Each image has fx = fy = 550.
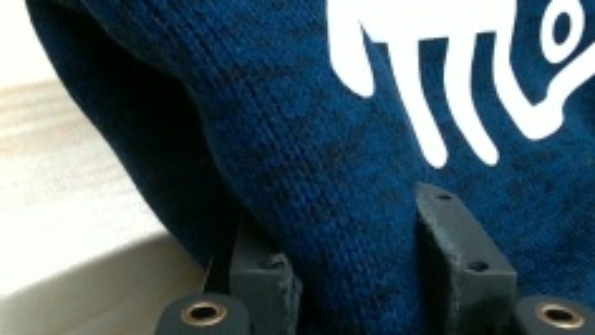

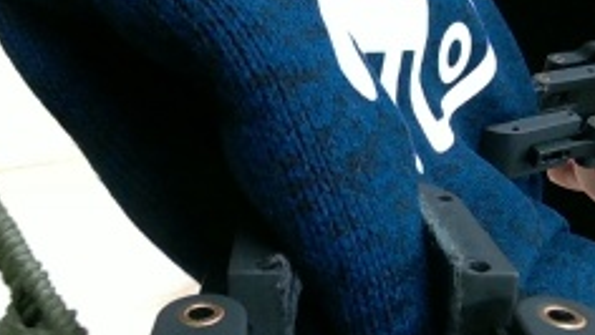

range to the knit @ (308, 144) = 3.1 inches.
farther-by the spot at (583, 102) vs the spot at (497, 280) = 6.8 inches.
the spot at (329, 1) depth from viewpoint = 4.3 inches.
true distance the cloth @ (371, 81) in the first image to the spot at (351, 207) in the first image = 1.0 inches.
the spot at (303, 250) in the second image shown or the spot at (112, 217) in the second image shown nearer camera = The spot at (303, 250) in the second image shown.
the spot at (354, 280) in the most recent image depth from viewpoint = 3.1 inches.
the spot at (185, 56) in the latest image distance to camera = 3.1 inches.
